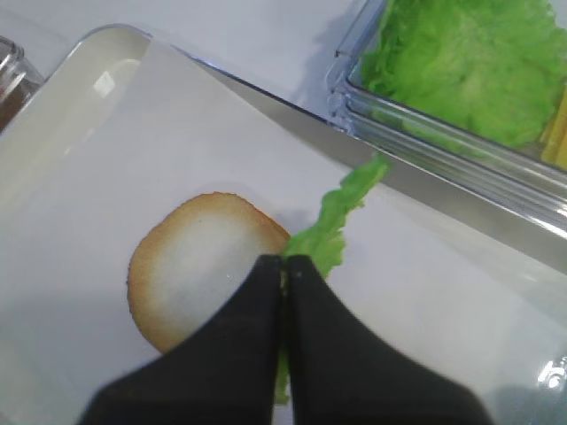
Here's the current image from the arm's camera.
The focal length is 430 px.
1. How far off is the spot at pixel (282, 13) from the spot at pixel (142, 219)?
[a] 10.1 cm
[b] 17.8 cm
b
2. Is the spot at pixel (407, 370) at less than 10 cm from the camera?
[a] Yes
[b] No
a
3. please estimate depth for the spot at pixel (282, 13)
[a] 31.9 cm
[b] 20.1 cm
a
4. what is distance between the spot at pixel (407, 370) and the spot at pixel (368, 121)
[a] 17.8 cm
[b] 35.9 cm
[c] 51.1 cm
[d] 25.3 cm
a
